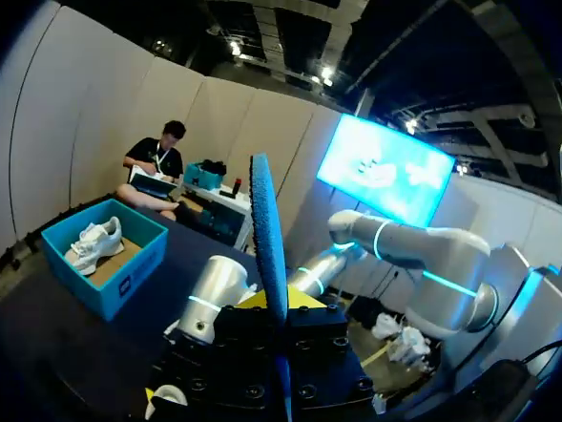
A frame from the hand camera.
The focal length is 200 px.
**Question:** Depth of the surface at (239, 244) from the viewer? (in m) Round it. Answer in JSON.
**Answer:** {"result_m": 1.9}

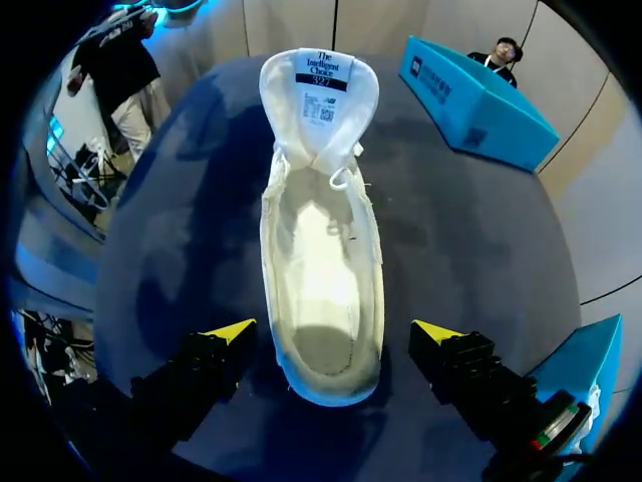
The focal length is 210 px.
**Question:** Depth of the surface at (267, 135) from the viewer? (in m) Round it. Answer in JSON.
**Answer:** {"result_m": 0.3}

